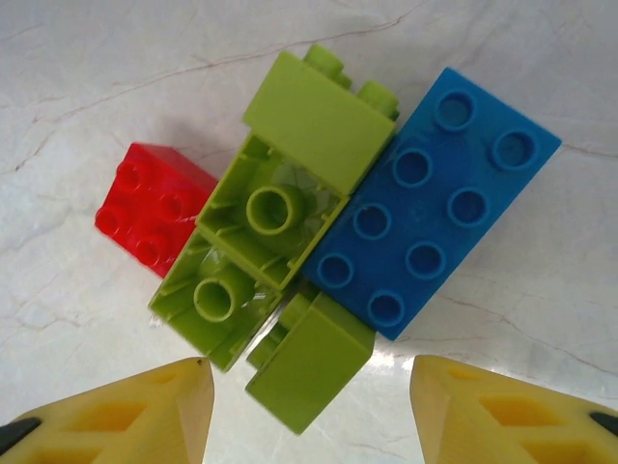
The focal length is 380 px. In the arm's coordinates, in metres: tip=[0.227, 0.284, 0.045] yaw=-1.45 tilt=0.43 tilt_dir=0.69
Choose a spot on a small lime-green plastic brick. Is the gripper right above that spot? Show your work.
Small lime-green plastic brick: at (311, 360)
Going straight down, the gripper lands at: (313, 369)
Gap right in the image: about -0.001 m
Gap up in the image: about 0.003 m
Image right, in the arm's axes = (cos(yaw), sin(yaw)) = (cos(-1.45), sin(-1.45)) = (0.121, -0.993)
Image up, in the arm's axes = (-sin(yaw), cos(yaw)) = (0.993, 0.121)
Move = gap right * image right + gap up * image up = -0.001 * (0.121, -0.993) + 0.003 * (0.993, 0.121) = (0.003, 0.001) m
Goal = tip + move = (0.227, 0.284) + (0.003, 0.001) = (0.230, 0.285) m
Distance to move = sqrt(0.003^2 + 0.001^2) = 0.003 m
Lined up (within 0.02 m)? 0.003 < 0.02, so yes
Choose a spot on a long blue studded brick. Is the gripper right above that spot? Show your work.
Long blue studded brick: at (439, 198)
Going straight down, the gripper lands at: (313, 369)
Gap right in the image: about 0.030 m
Gap up in the image: about 0.044 m
Image right, in the arm's axes = (cos(yaw), sin(yaw)) = (cos(-1.45), sin(-1.45)) = (0.121, -0.993)
Image up, in the arm's axes = (-sin(yaw), cos(yaw)) = (0.993, 0.121)
Move = gap right * image right + gap up * image up = 0.030 * (0.121, -0.993) + 0.044 * (0.993, 0.121) = (0.047, -0.024) m
Goal = tip + move = (0.227, 0.284) + (0.047, -0.024) = (0.274, 0.260) m
Distance to move = sqrt(0.047^2 + (-0.024)^2) = 0.053 m
Lined up (within 0.02 m)? 0.053 >= 0.02, so no
